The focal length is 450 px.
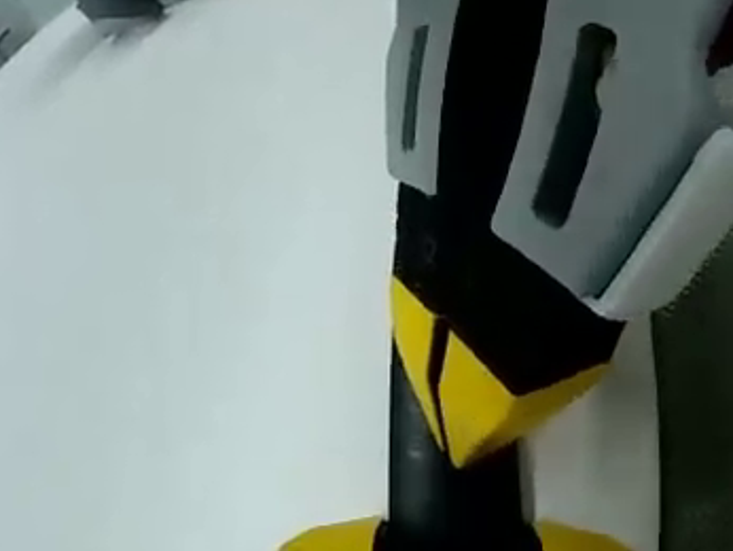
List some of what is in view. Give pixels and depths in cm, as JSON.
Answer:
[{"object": "table", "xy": [102, 393], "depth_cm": 17.1}, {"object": "remote", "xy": [452, 486], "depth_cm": 11.0}]

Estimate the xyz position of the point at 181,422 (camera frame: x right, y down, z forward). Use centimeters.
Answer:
(-7.4, 5.4, 15.7)

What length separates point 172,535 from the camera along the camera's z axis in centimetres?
13.4

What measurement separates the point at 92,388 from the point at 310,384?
11.0 centimetres

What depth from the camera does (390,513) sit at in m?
0.11

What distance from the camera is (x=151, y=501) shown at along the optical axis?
14.2 cm

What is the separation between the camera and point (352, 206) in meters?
0.20

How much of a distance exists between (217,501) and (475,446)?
3.91 inches

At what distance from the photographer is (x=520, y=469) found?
4.48 inches

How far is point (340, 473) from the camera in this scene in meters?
0.14

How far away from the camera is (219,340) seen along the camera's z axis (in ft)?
0.57

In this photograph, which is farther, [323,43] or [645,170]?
[323,43]

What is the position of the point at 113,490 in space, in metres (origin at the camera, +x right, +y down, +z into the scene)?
(-0.109, 0.083, 0.147)

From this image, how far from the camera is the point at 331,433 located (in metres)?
0.14

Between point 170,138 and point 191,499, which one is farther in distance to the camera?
point 170,138

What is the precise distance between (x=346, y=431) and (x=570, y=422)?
0.245 feet

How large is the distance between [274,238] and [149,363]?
7.7cm
